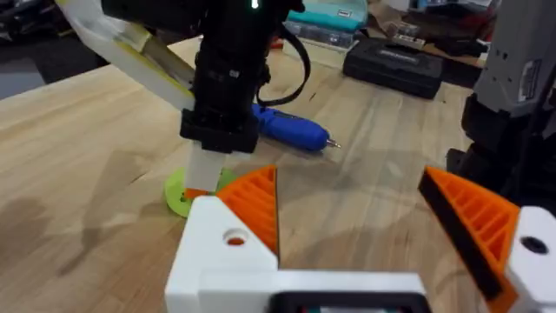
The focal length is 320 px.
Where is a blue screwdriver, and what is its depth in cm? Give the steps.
Position in the image: (292, 129)
Opposite edges: (290, 145), (299, 117)
Span in pixels = sqrt((299 - 290)^2 + (145 - 117)^2) = 29 px
Actual span ≈ 4.6 cm
Distance from the camera = focal length * actual span / span in pixels = 320 * 4.6 / 29 = 50.8 cm
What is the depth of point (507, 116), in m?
0.35
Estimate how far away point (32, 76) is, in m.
2.08
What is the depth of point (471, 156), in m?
0.42
